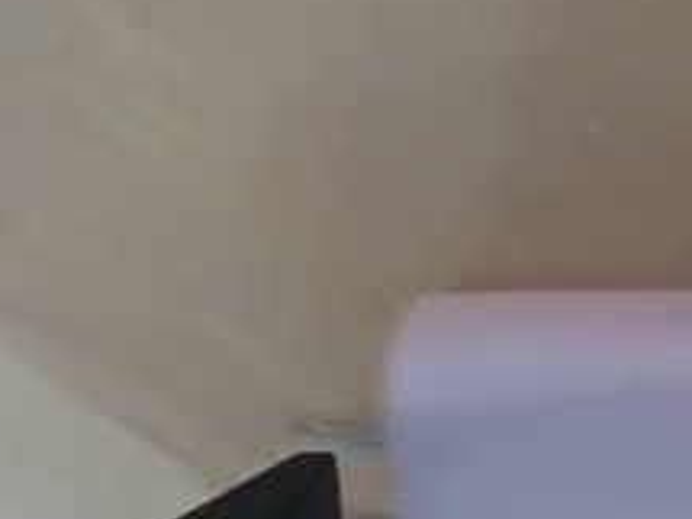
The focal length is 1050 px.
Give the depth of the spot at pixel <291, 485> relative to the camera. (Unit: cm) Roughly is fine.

It's about 10 centimetres away.

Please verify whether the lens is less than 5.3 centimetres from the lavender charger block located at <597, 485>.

No.

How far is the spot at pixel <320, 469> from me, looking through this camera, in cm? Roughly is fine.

The spot at pixel <320, 469> sits about 10 centimetres away.

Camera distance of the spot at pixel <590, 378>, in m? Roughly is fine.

It's roughly 0.10 metres from the lens.

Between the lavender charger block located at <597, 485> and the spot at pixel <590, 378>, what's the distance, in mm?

roughly 11 millimetres

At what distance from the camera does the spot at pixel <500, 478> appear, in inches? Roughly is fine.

That's 4 inches.

